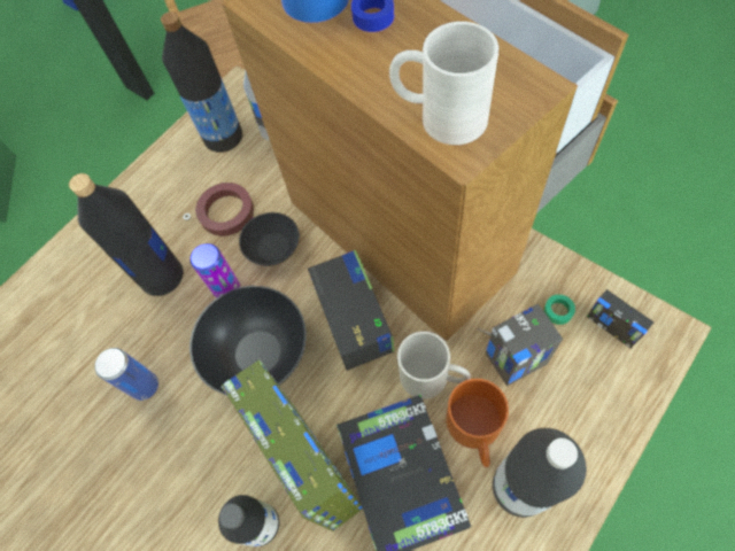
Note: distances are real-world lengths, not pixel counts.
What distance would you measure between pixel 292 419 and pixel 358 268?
0.366m

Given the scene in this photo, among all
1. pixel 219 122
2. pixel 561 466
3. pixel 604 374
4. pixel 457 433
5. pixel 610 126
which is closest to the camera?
pixel 561 466

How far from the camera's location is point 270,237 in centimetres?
116.9

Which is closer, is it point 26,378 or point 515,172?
point 515,172

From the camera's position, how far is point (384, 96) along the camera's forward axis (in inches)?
27.12

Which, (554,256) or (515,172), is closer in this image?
(515,172)

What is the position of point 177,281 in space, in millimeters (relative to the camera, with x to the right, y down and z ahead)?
(-360, 12, 1133)

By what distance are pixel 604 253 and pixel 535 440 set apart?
1446 mm

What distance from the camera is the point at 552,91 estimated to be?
0.673 meters

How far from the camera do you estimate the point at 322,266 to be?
3.428ft

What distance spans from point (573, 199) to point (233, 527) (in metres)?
1.704

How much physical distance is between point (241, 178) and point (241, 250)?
0.654ft

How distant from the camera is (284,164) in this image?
1.063 m

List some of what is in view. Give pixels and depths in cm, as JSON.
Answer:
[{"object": "mug", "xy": [477, 416], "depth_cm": 98.6}, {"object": "box", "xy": [523, 344], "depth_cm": 90.5}]

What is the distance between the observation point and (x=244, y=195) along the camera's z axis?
3.915 feet

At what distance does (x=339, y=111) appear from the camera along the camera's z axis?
2.407 feet

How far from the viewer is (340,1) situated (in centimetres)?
74.3

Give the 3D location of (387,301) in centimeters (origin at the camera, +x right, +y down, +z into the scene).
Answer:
(3.7, 4.7, 109.4)
